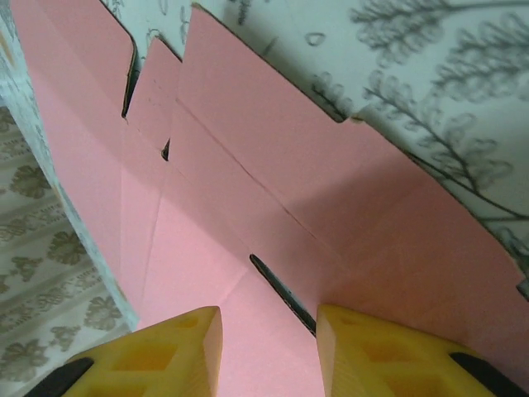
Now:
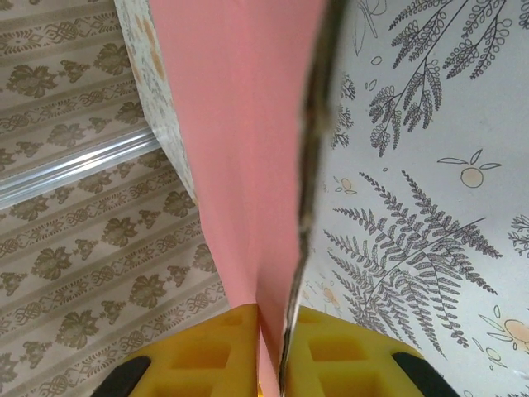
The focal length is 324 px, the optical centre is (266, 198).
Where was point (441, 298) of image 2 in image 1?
out of view
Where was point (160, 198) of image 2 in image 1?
[6, 173]
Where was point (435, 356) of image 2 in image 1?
out of view
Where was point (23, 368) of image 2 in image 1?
out of view
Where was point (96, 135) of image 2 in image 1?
out of view
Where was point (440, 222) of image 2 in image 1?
out of view
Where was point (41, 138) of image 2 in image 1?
out of view
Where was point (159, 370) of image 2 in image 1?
on the gripper
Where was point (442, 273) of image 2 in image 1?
out of view
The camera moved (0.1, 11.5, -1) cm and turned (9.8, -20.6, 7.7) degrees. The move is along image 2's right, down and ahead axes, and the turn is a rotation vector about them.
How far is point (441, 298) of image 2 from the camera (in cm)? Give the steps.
Same point in image 1: out of view, so can't triangulate
Estimated depth ≈ 15.7 cm
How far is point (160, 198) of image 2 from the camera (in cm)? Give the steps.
Same point in image 1: (6, 173)
Lens distortion: small
Without the rotation = (6, 173) rotated by (-9.8, 20.6, -7.7) degrees = (161, 251)
Disparity in y = 251 − 198 = 53 px
Pixels from centre = 251 − 198 = 53 px
Depth = (focal length × move down − pixels from centre × move ahead) ÷ disparity = (324 × 11.5 − 53 × (-1)) ÷ 53 = (3726 − (-53)) ÷ 53 = 3779 ÷ 53 = 71.3 cm
